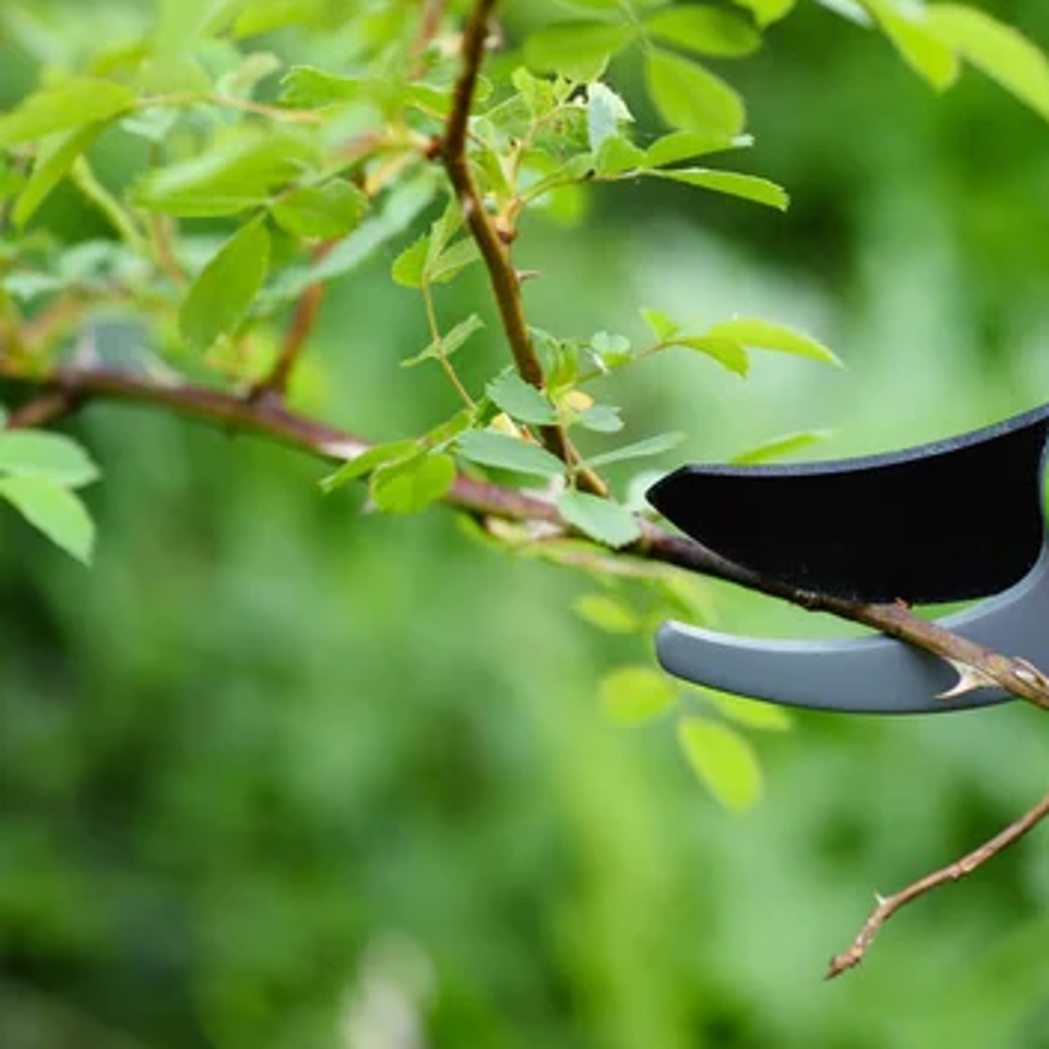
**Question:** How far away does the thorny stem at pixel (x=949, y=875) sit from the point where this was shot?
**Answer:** 37.4 cm

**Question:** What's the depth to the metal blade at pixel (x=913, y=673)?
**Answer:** 37.8 cm

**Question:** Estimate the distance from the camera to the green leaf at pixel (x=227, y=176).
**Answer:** 33.3 cm

